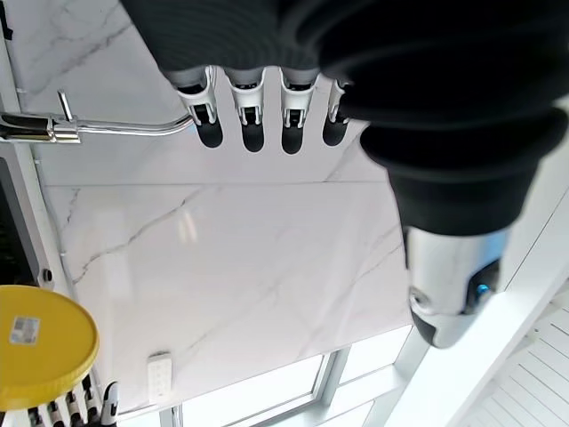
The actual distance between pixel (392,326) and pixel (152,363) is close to one thousand sixty-one millimetres.
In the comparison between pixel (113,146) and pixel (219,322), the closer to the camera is pixel (113,146).
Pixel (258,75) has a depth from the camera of one hundred two millimetres.
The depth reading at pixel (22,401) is two hundred ninety-one millimetres.
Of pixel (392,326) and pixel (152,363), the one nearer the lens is pixel (152,363).
